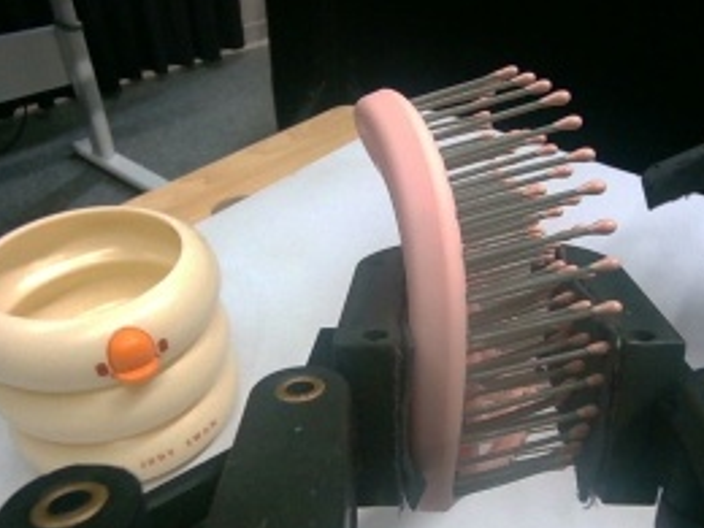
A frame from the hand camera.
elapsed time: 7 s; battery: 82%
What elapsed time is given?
7 s
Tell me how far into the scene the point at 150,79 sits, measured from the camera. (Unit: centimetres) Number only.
244.1
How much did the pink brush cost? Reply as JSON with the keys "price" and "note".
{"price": null, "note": "The photo doesn't show what the brush cost, so I can't tell."}
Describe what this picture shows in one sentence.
A black gripper holds a pink brush with long bristles above a white-covered table, next to a cream ringed container with an orange beak-like bump.
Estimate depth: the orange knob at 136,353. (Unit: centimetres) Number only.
23.4
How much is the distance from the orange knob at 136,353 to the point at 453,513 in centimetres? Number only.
15.6
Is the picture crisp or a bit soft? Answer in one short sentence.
The picture is a bit soft and grainy.
